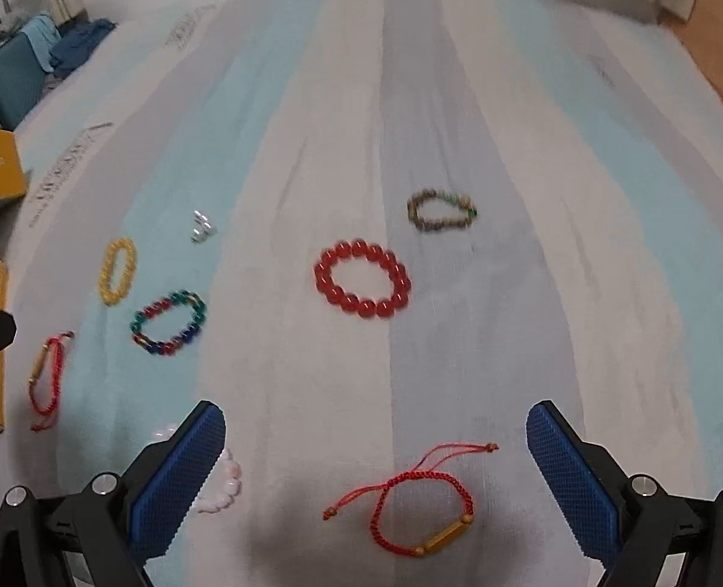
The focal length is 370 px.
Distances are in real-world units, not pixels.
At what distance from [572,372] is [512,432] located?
0.229 ft

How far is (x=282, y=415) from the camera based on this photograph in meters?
0.242

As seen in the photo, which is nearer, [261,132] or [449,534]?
[449,534]

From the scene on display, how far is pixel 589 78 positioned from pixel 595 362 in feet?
2.021

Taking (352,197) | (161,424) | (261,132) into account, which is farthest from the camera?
(261,132)

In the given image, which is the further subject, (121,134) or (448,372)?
(121,134)

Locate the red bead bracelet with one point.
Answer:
(362, 279)

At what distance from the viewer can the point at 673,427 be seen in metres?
0.210

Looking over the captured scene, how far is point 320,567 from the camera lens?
0.187 meters

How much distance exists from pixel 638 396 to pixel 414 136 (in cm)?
35.7

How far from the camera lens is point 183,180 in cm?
37.9

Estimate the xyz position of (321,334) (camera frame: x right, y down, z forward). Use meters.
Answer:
(-0.029, 0.030, 0.272)

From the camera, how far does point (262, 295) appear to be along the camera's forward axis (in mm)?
291

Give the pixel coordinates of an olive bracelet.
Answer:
(440,211)

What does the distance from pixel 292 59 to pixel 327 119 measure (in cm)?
24.0

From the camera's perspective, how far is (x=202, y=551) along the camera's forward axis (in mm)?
191

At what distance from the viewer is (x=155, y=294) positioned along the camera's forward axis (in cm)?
29.6

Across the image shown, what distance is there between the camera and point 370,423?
237 millimetres

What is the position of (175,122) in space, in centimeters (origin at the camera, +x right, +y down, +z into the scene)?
(-28.0, -25.4, 46.3)
